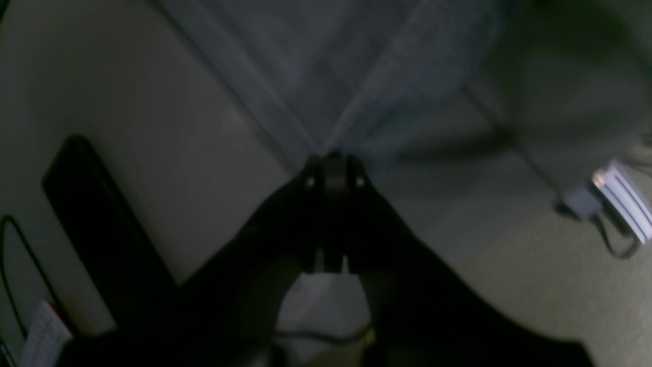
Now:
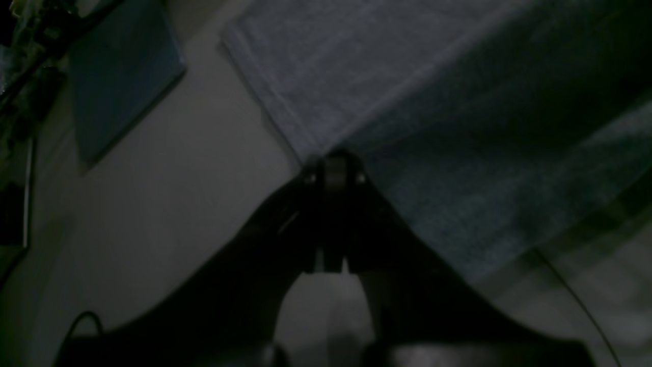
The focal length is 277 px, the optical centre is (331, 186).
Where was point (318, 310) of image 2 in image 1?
[181, 127]
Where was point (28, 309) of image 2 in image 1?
out of view
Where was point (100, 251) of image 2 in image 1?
out of view
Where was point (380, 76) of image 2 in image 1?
out of view
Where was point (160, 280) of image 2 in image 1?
[44, 162]
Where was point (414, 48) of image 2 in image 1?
out of view
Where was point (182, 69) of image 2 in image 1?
out of view
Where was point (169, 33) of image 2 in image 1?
out of view
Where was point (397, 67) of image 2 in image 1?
out of view
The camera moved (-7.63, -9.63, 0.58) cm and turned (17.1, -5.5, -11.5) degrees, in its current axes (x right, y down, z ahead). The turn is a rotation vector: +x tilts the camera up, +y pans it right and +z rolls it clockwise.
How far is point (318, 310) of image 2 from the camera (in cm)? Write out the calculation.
Match in image 1: (181, 127)
Lens distortion: small
Corrected for the turn = (181, 127) rotated by (-17.1, 5.5, 11.5) degrees = (223, 187)
Disparity in y = 187 - 310 = -123 px
Pixels from centre = 187 - 186 = 1 px
Depth = (focal length · move down - pixels from centre · move ahead) / disparity = (277 · (-9.63) - 1 · 0.58) / (-123) = (-2667.51 - 0.58) / (-123) = -2668.09 / (-123) = 21.7 cm
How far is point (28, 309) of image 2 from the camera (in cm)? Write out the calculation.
Match in image 1: out of view, so can't triangulate
Depth by eye ≈ 43.3 cm
